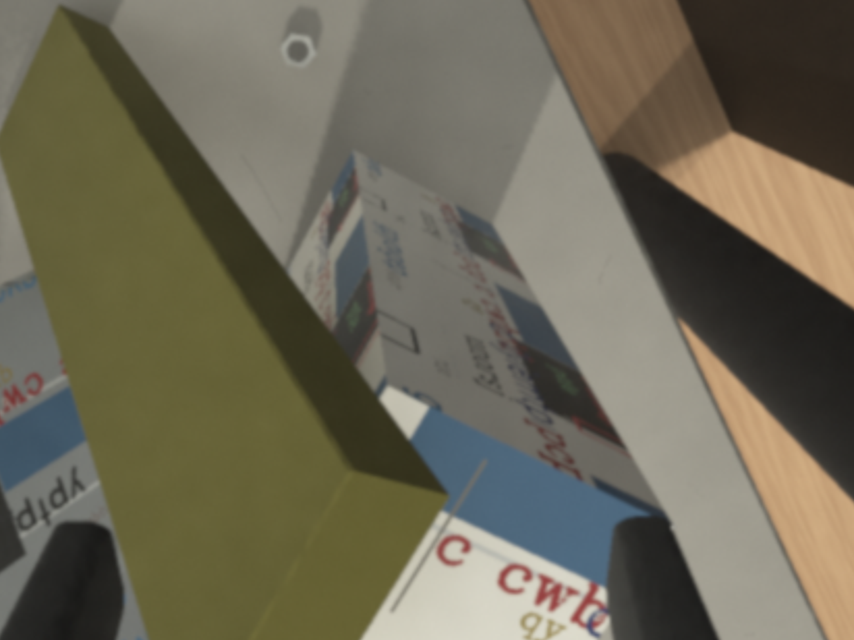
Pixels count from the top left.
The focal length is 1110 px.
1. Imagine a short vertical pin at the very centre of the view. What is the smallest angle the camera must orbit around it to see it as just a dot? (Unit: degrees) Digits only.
20
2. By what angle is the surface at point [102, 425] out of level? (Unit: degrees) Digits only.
67
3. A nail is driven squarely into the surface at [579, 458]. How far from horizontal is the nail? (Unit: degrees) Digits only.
0
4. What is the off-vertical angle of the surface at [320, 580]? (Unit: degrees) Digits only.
67
